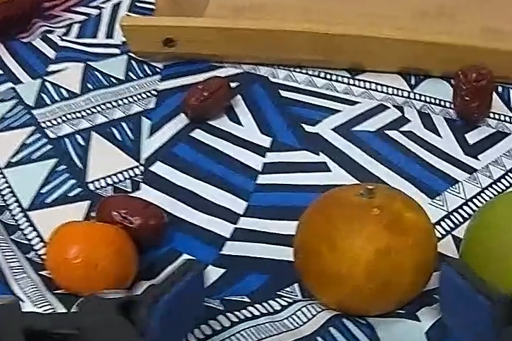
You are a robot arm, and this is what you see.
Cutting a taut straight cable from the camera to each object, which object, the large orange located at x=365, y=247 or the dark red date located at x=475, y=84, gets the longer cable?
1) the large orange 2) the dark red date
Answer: 2) the dark red date
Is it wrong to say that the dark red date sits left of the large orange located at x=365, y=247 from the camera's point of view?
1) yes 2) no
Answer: 1) yes
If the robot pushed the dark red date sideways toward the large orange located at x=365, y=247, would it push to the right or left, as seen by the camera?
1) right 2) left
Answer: 2) left
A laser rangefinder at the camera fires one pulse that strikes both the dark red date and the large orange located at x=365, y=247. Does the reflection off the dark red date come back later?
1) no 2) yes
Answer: 2) yes
